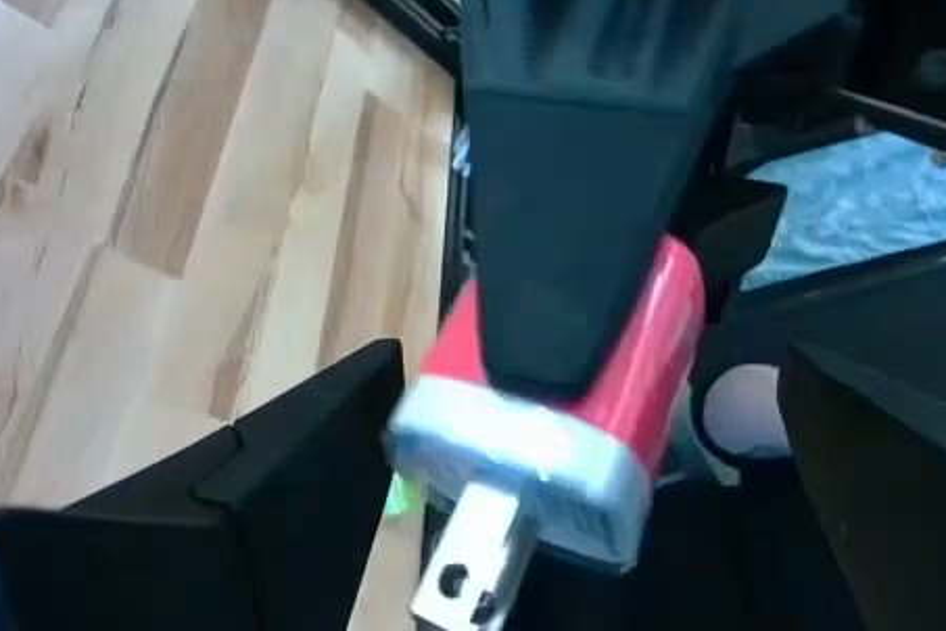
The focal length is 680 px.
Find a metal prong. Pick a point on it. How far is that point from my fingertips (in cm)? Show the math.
Where the fingertips would meet: at (587, 378), depth ≈ 11.0 cm
Metal prong: at (489, 538), depth ≈ 7.9 cm
Ahead = object depth − fingertip depth = 7.9 − 11.0 = -3.1 cm
Right of the fingertips ≈ -1.4 cm
Down from the fingertips ≈ 1.3 cm
Distance = √(ahead² + right² + down²) = √((-3.1)² + (-1.4)² + 1.3²) = 3.6 cm
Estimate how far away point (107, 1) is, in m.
0.38
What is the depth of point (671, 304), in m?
0.09
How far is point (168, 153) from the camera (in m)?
0.37
